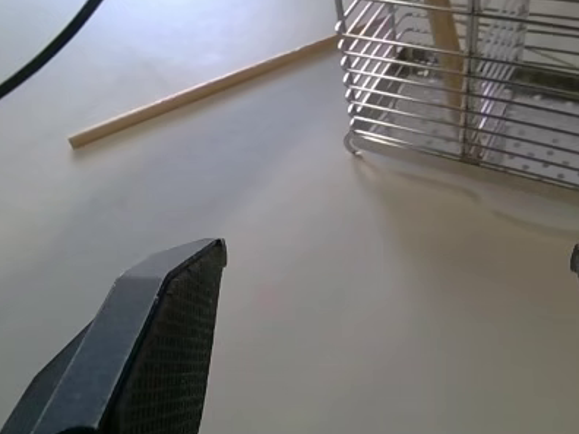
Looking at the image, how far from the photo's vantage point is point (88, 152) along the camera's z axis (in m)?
0.382

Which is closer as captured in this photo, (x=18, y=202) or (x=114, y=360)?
(x=114, y=360)

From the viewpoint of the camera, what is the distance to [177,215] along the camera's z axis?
33.4cm

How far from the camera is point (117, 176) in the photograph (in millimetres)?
364

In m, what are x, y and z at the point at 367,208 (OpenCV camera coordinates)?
(0.043, -0.005, 0.312)

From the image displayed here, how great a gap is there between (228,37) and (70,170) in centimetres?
15.8

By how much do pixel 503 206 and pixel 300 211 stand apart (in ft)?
0.353

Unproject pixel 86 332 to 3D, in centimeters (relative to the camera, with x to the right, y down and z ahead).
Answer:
(-2.4, 1.4, 6.8)

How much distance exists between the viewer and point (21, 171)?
15.01 inches

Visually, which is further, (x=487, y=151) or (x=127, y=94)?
(x=127, y=94)

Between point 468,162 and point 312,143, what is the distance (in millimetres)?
94

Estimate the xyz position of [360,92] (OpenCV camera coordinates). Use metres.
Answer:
(0.045, -0.078, 0.362)

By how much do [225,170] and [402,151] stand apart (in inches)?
4.18

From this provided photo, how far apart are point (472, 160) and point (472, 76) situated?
0.062m

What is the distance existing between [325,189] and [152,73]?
18.1cm

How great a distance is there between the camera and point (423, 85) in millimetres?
282

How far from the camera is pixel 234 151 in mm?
360

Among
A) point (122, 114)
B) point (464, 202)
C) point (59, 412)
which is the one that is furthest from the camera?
point (122, 114)

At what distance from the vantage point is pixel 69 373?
0.063m

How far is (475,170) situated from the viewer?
313 mm

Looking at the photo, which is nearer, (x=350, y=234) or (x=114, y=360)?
(x=114, y=360)

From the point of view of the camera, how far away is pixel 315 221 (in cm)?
31.2

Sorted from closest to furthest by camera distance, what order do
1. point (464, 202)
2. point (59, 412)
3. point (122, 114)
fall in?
1. point (59, 412)
2. point (464, 202)
3. point (122, 114)
